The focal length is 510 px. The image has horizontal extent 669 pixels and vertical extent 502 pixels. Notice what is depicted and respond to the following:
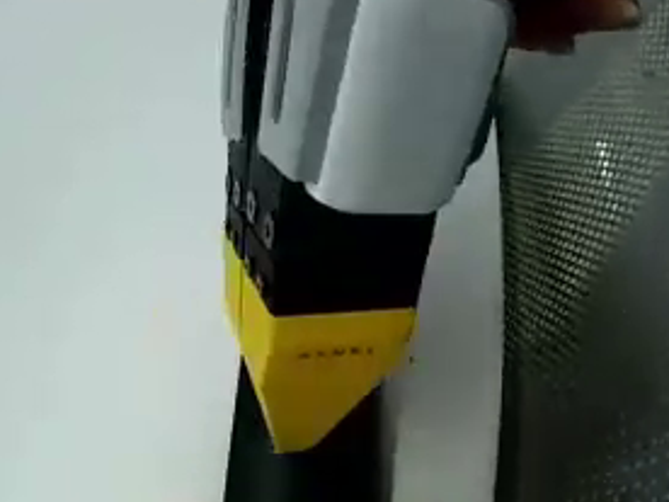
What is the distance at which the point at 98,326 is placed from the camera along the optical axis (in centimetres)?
15.9

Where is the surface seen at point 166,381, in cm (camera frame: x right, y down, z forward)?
(-5.2, 4.1, 14.9)

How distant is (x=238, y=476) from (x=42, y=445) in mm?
68

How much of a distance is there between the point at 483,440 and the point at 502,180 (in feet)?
0.392

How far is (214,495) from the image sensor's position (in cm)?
12.9

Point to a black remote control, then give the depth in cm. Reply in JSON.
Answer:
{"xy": [299, 476], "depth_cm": 11.1}

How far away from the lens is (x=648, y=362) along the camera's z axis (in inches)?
5.02

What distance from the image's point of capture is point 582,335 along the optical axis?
0.151 m

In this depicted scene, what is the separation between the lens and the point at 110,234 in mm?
183

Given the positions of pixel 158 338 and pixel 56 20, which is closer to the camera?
pixel 158 338

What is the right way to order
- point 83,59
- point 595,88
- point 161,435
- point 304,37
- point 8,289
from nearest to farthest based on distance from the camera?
point 304,37
point 161,435
point 8,289
point 595,88
point 83,59

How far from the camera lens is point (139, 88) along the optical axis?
0.245m

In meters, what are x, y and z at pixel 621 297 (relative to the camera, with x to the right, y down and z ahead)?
(0.092, 0.014, 0.145)

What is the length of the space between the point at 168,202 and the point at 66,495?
0.383 ft

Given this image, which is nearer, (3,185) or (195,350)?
(195,350)

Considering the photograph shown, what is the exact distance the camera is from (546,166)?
7.83 inches

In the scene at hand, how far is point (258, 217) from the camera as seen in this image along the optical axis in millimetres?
81

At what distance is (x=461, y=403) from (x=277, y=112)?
11.2cm
